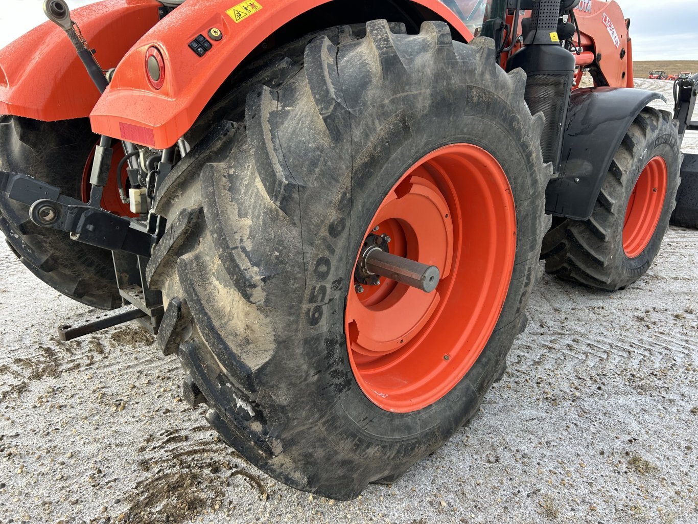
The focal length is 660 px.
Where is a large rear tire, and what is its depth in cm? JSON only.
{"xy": [311, 241], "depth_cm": 173.7}
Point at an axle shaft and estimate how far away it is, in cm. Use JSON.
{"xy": [402, 270], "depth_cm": 215.5}
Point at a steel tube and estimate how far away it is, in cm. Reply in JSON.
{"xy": [97, 325], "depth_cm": 274.9}
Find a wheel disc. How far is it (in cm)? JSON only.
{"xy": [464, 295], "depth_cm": 255.1}
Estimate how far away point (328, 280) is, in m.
1.800
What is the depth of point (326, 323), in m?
1.838
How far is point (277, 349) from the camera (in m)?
1.757
